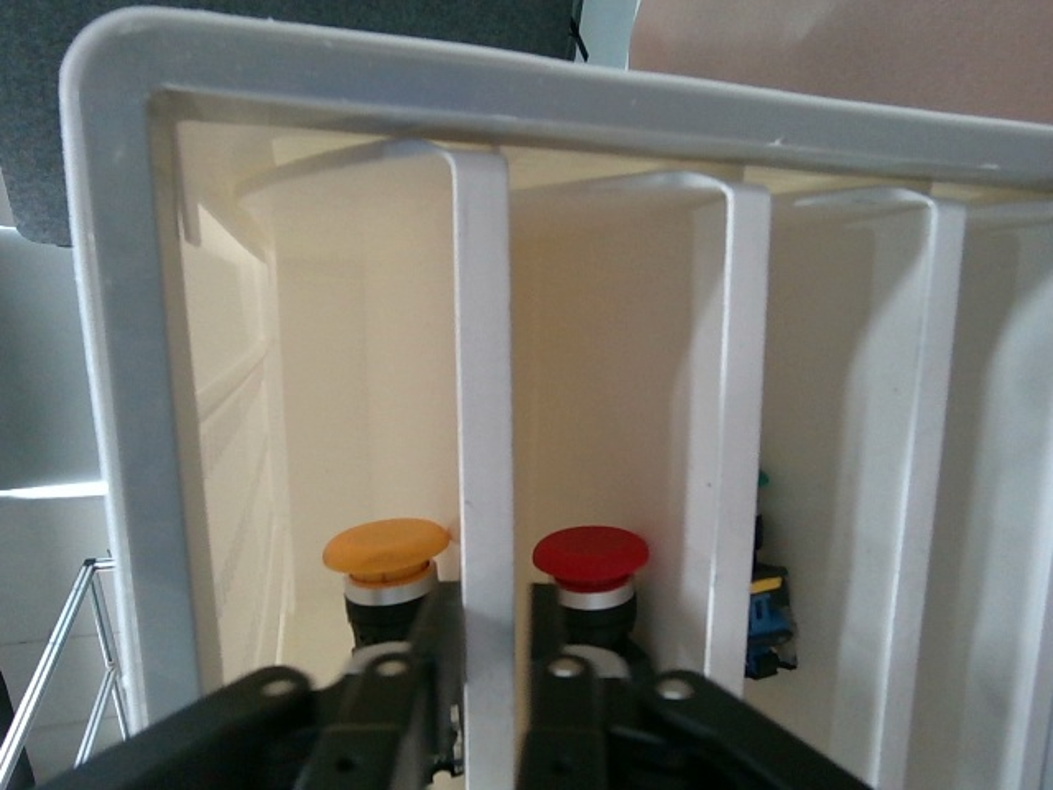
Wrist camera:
Q: How long is the red button seen at [586, 558] please? Roughly is fine.
A: approx. 0.04 m
Q: If you measured the orange-yellow button seen at [385, 552] with a tape, what would you get along its longest side? Roughly is fine.
A: approx. 0.03 m
Q: Let me know the depth of the red button seen at [586, 558]. Roughly is fine.
A: approx. 0.21 m
